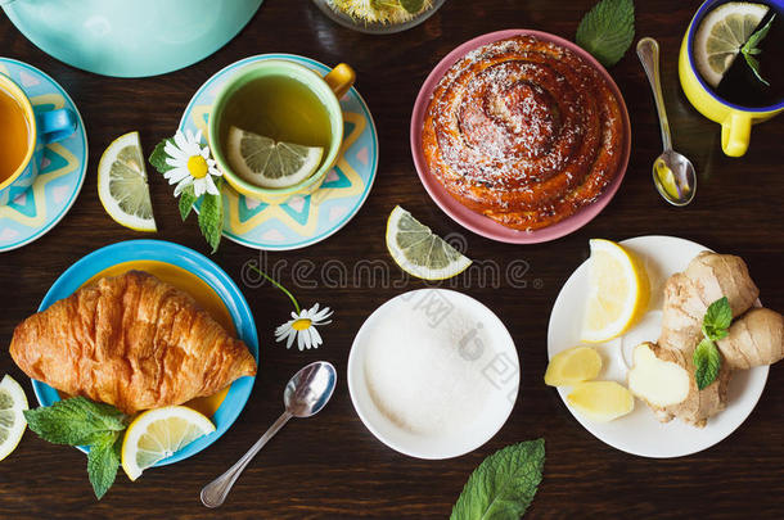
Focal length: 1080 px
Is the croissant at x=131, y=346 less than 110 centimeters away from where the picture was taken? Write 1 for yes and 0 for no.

1

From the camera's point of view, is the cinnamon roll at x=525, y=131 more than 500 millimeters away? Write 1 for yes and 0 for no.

1

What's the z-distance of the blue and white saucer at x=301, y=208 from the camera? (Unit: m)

The blue and white saucer at x=301, y=208 lies at roughly 0.792 meters from the camera.

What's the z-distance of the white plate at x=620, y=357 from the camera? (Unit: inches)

The white plate at x=620, y=357 appears at a camera distance of 31.4 inches.

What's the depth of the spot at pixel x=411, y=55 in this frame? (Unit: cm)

Relative to the camera, the spot at pixel x=411, y=55 sits at a depth of 81.7 centimeters.

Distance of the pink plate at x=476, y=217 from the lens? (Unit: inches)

Relative to the camera, the pink plate at x=476, y=217 sits at a depth of 31.2 inches.

